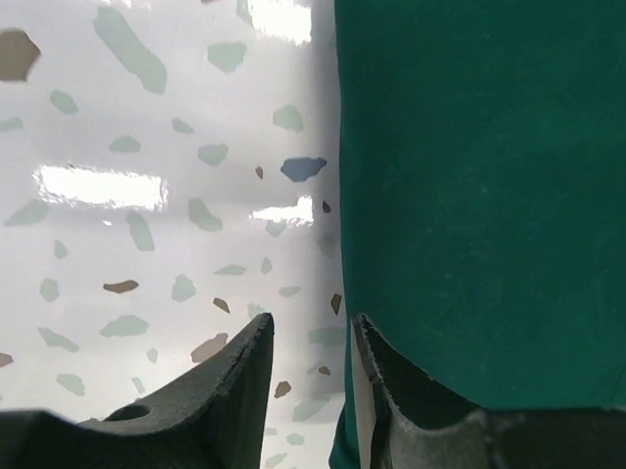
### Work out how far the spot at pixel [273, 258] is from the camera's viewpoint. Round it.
About 8 inches.

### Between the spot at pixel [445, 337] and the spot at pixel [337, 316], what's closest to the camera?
The spot at pixel [445, 337].

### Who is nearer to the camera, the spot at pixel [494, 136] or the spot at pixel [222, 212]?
The spot at pixel [494, 136].

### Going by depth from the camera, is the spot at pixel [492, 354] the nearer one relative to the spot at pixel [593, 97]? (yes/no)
No.

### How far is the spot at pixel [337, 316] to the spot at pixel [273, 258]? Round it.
About 2 inches.

